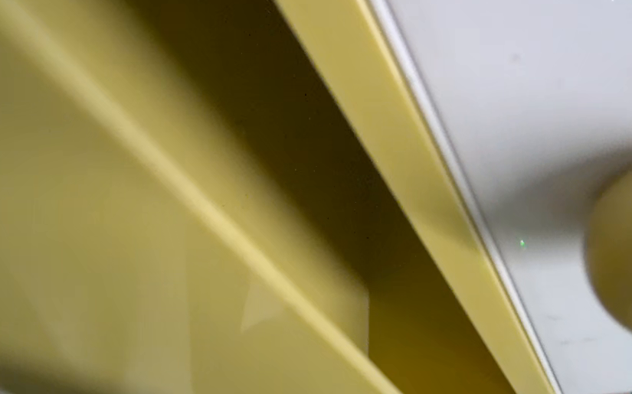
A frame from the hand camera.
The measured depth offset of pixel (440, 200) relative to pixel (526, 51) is 0.023 m.
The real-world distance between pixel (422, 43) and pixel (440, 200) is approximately 0.030 m.
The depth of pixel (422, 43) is 0.069 m.
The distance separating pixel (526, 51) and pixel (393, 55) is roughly 0.017 m.
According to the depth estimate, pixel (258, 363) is 0.070 m from the camera.
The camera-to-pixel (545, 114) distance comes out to 0.076 m.
